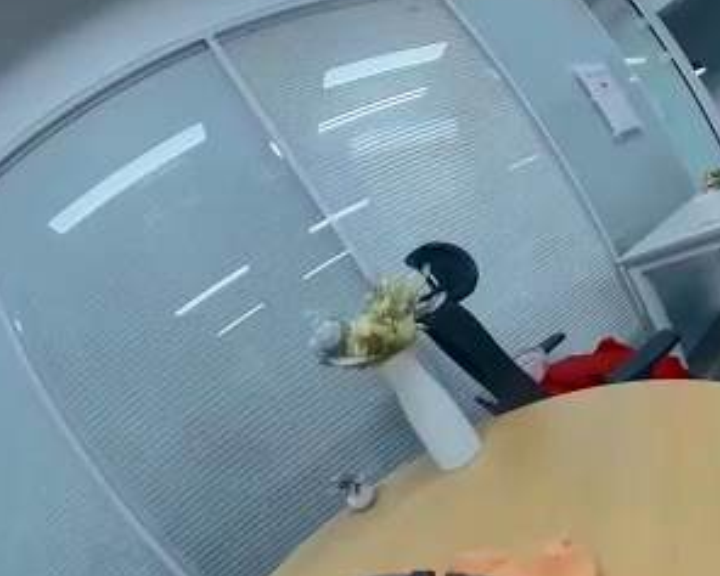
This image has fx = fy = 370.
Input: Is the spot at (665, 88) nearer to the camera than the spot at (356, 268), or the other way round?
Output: the spot at (356, 268)
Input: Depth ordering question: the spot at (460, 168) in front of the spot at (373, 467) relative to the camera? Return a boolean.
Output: false
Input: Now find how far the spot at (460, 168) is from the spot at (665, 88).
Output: 207cm
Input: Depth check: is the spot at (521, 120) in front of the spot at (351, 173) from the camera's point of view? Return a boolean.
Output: false
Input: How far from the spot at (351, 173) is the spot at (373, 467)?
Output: 104cm
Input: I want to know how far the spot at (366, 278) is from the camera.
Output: 129cm
